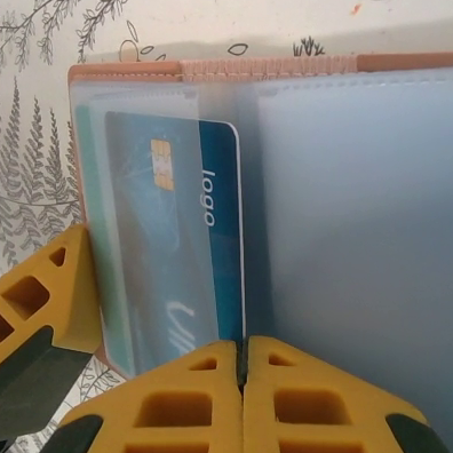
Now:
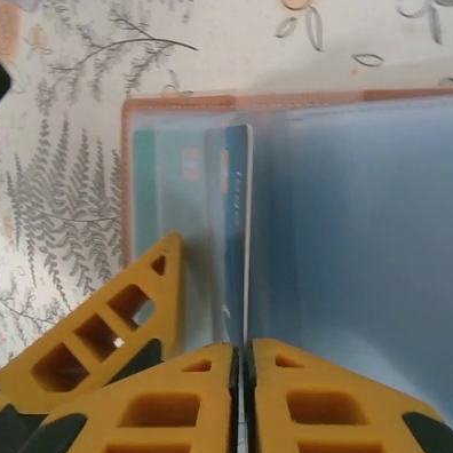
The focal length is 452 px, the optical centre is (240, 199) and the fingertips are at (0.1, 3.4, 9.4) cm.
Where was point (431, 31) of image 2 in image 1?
out of view
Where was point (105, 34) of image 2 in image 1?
out of view
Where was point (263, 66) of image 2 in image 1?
[238, 8]
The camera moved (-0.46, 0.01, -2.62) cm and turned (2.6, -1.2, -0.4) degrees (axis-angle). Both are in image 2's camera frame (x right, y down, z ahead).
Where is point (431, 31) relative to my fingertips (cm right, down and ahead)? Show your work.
In image 1: out of view, so can't triangulate
Depth ≈ 9.5 cm
Right of the camera = (x - centre x) * depth / focal length = (431 - 240) * 9.5 / 452 = 4.0 cm
Down from the camera = (y - centre y) * depth / focal length = (31 - 199) * 9.5 / 452 = -3.5 cm
From the fingertips = (right, down, depth) - fingertips = (4.0, -3.5, 9.5) - (0.1, 3.4, 9.4) = (3.9, -6.9, 0.1) cm
Is that point where the fingertips would close? no
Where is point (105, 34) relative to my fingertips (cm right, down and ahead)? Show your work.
In image 1: out of view, so can't triangulate
Depth ≈ 17.8 cm
Right of the camera = (x - centre x) * depth / focal length = (105 - 240) * 17.8 / 452 = -5.3 cm
Down from the camera = (y - centre y) * depth / focal length = (34 - 199) * 17.8 / 452 = -6.5 cm
From the fingertips = (right, down, depth) - fingertips = (-5.3, -6.5, 17.8) - (0.1, 3.4, 9.4) = (-5.4, -9.9, 8.4) cm
Is that point where the fingertips would close? no
